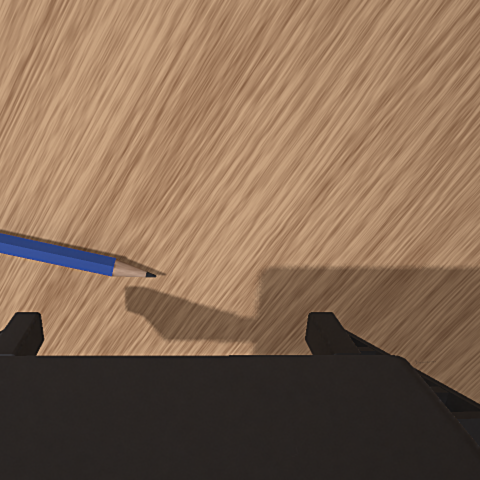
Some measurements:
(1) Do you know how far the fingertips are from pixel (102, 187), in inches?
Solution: 2.4 in
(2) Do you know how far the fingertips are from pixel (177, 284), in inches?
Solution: 1.5 in
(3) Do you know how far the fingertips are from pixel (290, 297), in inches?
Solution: 2.5 in
